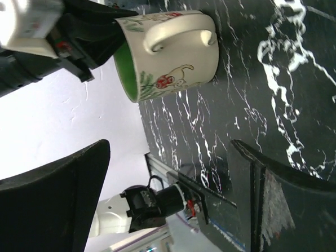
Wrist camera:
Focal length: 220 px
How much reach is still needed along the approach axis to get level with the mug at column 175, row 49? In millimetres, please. 138 millimetres
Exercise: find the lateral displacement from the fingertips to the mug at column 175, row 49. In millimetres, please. 5 millimetres to the right
